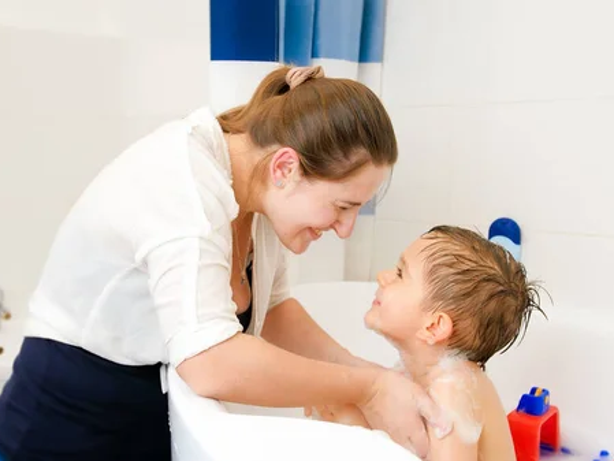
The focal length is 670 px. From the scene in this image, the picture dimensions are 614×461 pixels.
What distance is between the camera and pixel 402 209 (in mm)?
1905

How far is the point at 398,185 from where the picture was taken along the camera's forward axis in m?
1.91

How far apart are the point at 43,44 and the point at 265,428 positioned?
1720 mm

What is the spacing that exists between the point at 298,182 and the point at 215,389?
335mm

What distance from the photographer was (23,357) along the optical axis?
1.04 meters

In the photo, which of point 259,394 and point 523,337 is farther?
point 523,337

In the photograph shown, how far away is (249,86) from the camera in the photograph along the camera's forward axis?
1.51 metres

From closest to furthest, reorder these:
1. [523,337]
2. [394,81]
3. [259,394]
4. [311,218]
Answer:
[259,394] → [311,218] → [523,337] → [394,81]

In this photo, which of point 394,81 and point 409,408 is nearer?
point 409,408

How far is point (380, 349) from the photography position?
5.42ft

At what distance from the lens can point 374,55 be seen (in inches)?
73.6

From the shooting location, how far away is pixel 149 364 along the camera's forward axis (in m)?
1.03

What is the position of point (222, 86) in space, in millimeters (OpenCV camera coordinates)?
(-190, -322, 1508)

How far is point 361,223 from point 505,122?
49 centimetres

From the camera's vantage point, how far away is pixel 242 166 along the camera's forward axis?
1.01m

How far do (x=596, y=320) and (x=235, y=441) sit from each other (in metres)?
1.09

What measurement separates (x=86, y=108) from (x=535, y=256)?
142 centimetres

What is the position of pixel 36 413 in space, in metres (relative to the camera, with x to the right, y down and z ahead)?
(-0.41, 0.28, 1.01)

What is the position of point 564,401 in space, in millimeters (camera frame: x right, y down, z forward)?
(554, 368, 1467)

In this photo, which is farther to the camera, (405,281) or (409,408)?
(405,281)

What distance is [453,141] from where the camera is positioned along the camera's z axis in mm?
1762

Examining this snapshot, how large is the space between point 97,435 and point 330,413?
0.37m

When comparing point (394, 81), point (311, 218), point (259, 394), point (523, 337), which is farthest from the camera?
point (394, 81)
